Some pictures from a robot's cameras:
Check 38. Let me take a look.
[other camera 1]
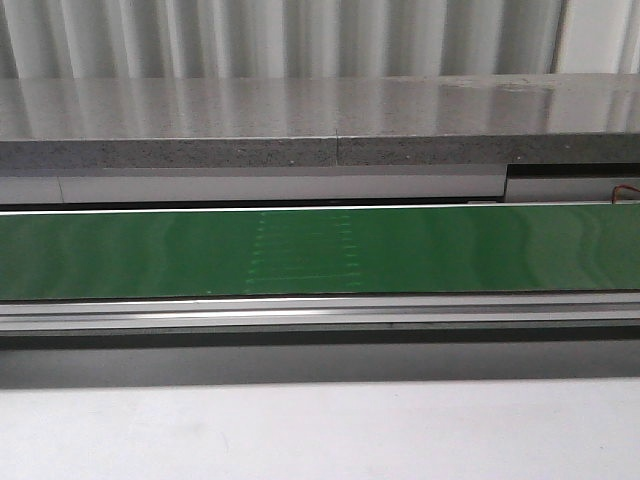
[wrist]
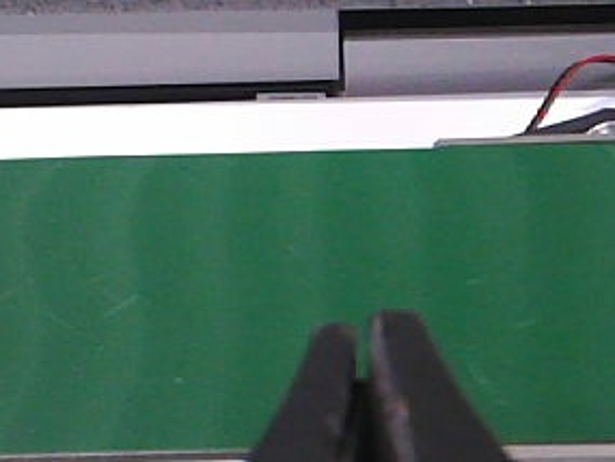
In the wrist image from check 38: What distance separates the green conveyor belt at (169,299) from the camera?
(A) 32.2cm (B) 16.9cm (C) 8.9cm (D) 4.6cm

(A) 32.2cm

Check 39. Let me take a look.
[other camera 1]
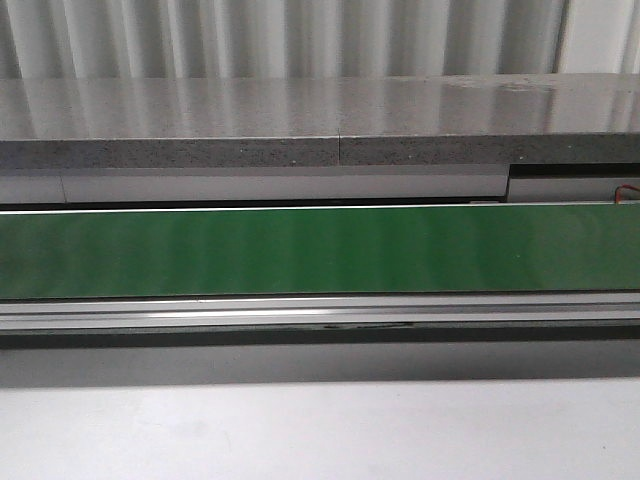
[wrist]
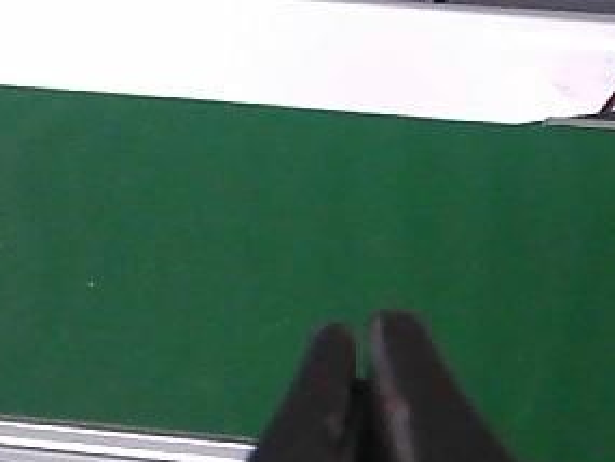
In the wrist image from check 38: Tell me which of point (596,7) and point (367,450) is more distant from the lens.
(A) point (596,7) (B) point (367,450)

(A) point (596,7)

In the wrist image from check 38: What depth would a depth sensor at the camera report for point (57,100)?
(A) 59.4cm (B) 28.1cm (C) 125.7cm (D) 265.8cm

(A) 59.4cm

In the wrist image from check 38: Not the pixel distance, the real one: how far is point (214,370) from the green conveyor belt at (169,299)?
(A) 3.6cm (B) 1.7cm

(A) 3.6cm

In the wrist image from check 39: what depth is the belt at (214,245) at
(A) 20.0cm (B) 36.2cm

(B) 36.2cm

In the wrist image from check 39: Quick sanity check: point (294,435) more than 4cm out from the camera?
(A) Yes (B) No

(A) Yes

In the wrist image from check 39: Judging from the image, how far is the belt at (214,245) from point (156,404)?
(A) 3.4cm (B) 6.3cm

(B) 6.3cm

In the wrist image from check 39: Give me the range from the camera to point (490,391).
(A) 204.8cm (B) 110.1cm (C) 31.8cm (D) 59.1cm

(C) 31.8cm

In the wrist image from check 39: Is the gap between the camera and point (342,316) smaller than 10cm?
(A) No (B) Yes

(A) No

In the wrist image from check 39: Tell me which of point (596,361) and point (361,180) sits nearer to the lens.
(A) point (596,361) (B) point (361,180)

(A) point (596,361)

